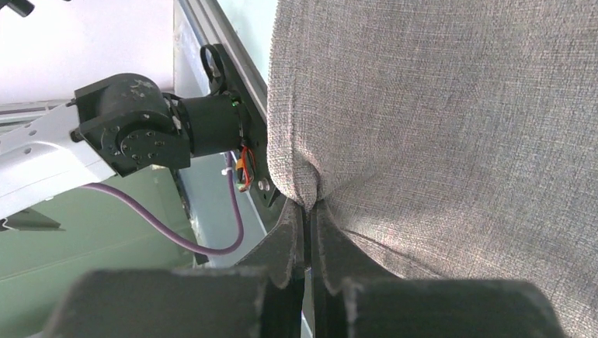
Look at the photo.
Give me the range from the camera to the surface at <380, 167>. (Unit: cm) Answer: roughly 14.3 centimeters
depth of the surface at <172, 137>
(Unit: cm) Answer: roughly 30.9 centimeters
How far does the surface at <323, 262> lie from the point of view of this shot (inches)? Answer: roughly 3.1 inches
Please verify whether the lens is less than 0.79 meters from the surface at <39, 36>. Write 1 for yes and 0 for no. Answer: 1
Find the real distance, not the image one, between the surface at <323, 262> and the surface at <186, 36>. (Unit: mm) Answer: roughly 532 millimeters
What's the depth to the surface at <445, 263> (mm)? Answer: roughly 154 millimeters
